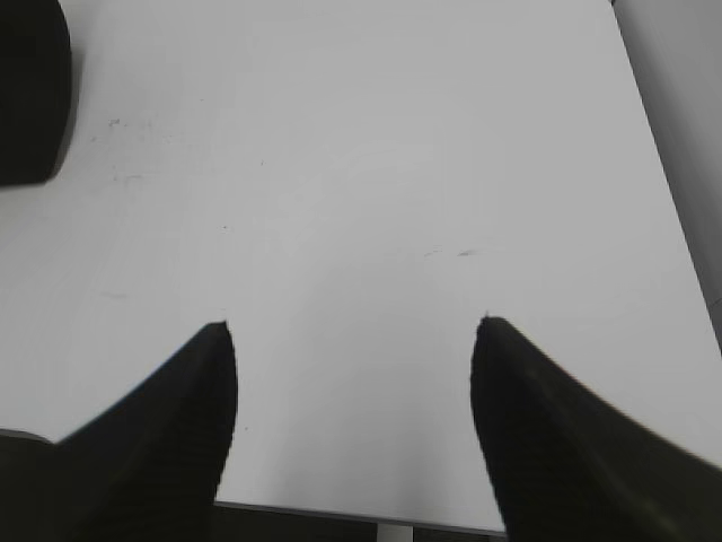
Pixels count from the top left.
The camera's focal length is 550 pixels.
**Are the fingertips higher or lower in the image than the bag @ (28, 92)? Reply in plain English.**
In the image, the fingertips appear lower than the bag @ (28, 92).

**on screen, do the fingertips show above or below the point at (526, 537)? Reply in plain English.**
In the photo, the fingertips are above the point at (526, 537).

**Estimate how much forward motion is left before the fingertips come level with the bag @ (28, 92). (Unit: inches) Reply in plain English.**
To be level with the bag @ (28, 92), the gripper must still advance 10.5 inches.

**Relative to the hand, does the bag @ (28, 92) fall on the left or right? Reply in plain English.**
From the hand's current position, the bag @ (28, 92) is to the left.

